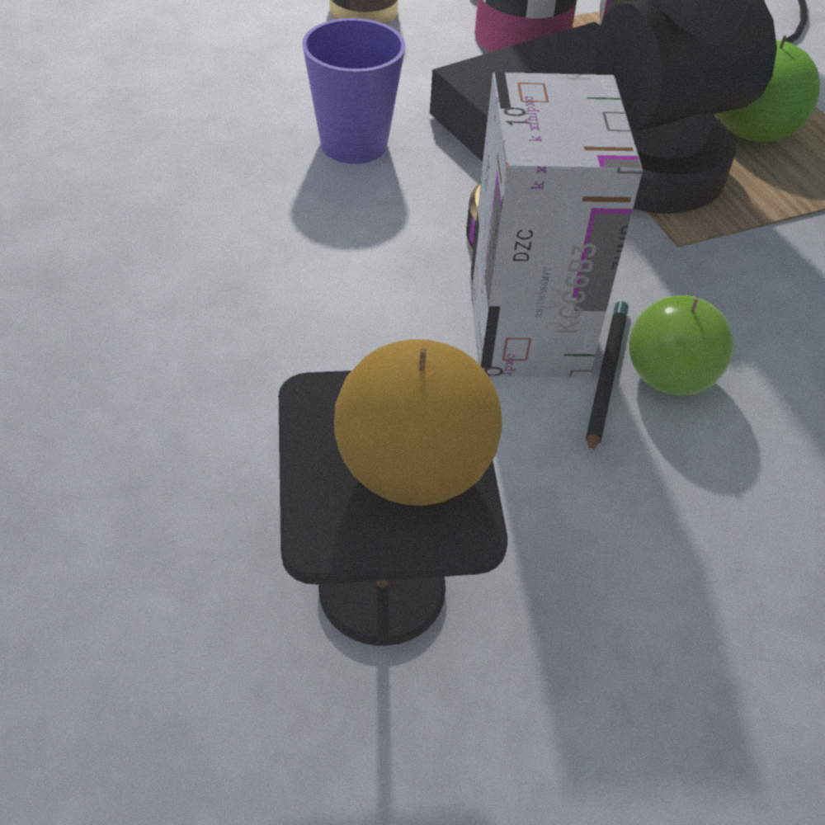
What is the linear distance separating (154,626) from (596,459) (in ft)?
0.879

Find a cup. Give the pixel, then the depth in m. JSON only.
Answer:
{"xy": [353, 93], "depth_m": 0.725}

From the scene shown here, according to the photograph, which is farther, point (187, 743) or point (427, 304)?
point (427, 304)

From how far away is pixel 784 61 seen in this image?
30.11 inches

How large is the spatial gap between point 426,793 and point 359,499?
0.144 m

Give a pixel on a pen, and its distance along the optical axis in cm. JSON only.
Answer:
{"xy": [606, 376], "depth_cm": 62.8}

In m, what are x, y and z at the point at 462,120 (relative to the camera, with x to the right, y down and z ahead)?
(0.039, -0.229, 0.786)

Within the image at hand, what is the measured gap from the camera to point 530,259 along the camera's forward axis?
565 mm

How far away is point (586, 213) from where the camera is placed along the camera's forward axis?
0.541 metres

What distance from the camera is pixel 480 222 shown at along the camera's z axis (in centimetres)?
63.4

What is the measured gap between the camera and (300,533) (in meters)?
0.420

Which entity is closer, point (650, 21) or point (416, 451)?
point (416, 451)

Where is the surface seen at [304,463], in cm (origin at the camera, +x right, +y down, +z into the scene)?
(-4.8, 2.3, 44.5)

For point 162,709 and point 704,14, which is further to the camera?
point 704,14

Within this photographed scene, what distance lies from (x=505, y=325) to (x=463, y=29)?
1.452 feet

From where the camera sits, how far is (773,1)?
98.9 centimetres

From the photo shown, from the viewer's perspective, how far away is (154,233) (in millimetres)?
716

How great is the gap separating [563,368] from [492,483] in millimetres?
209

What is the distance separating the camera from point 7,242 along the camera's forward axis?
70.2 centimetres
